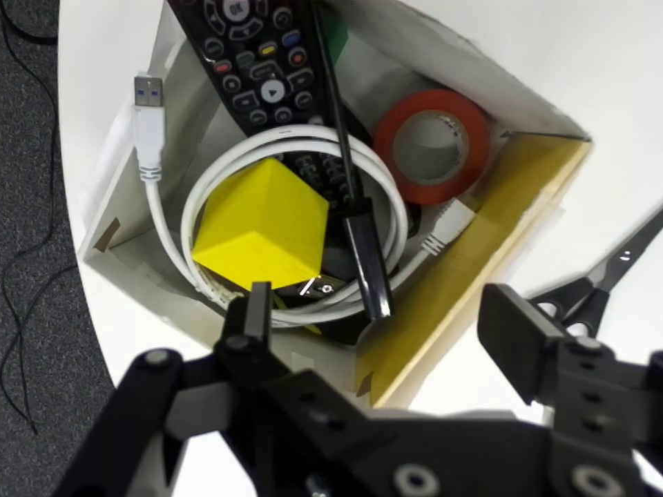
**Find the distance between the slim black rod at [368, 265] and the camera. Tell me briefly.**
The slim black rod at [368, 265] sits 24.8 centimetres from the camera.

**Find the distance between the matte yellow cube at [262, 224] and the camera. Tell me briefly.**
The matte yellow cube at [262, 224] sits 22.1 centimetres from the camera.

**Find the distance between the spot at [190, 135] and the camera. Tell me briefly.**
The spot at [190, 135] sits 28.6 centimetres from the camera.

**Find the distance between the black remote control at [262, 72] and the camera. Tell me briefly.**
The black remote control at [262, 72] sits 20.3 centimetres from the camera.

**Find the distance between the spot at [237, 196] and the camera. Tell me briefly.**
The spot at [237, 196] sits 23.7 centimetres from the camera.

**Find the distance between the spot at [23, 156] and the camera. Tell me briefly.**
The spot at [23, 156] sits 109.1 centimetres from the camera.

